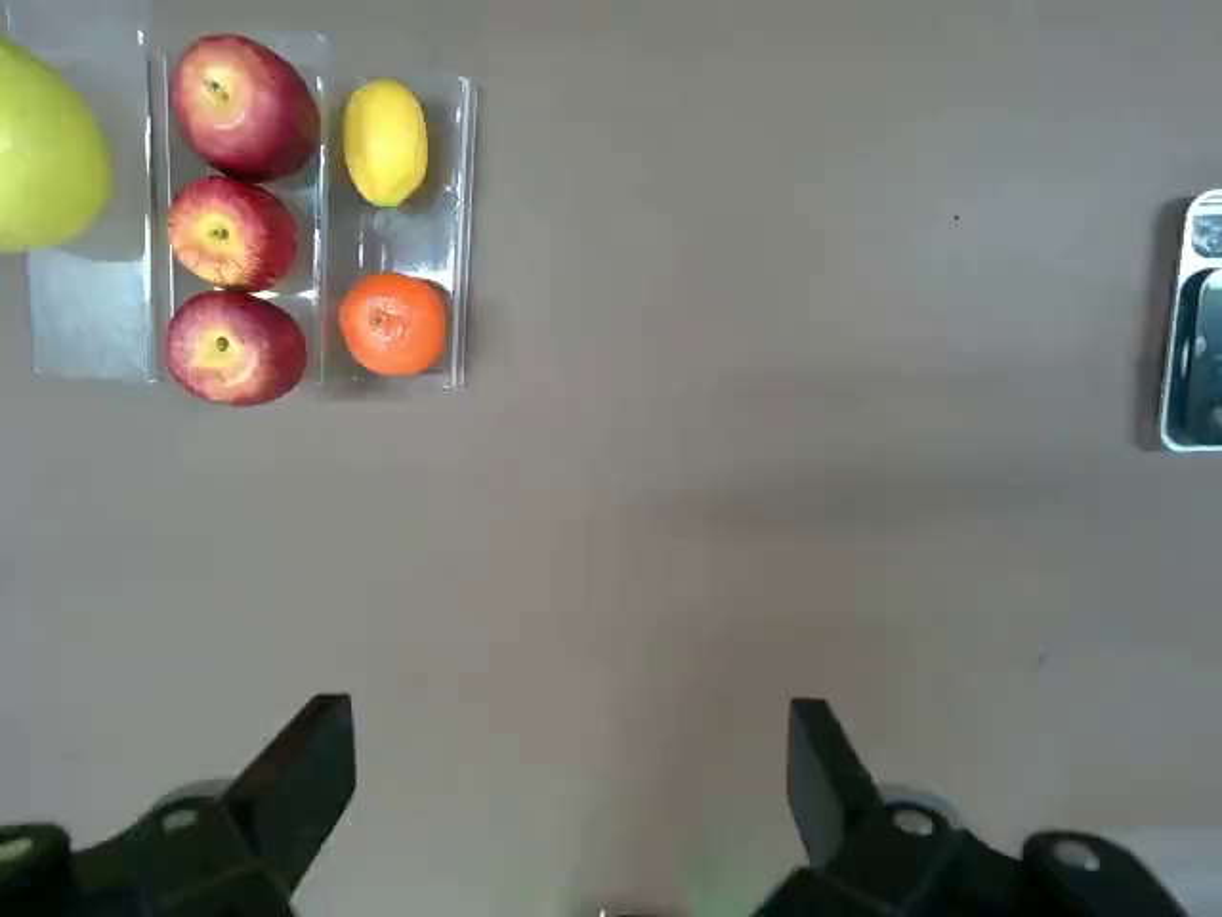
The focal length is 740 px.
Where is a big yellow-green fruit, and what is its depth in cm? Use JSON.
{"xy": [52, 144], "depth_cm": 38.8}
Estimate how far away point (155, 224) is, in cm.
46.1
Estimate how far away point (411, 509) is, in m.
0.633
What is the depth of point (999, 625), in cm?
65.3
